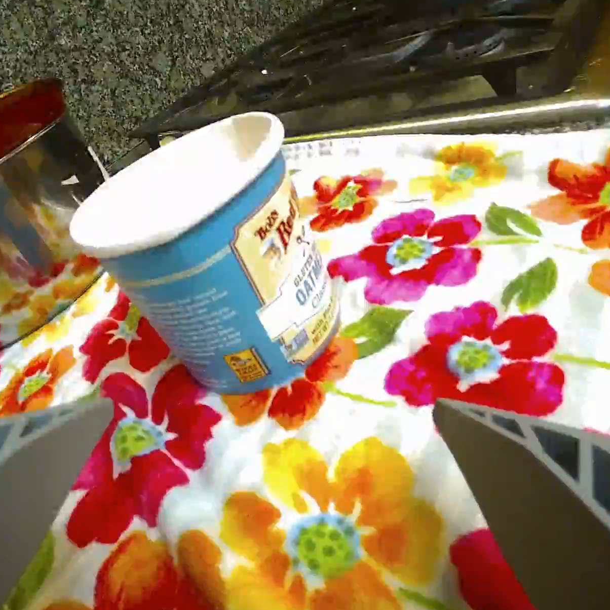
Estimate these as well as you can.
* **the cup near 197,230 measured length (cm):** 11
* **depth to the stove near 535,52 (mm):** 275
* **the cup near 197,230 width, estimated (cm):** 7
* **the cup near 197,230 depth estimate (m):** 0.15
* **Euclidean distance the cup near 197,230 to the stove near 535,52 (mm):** 251
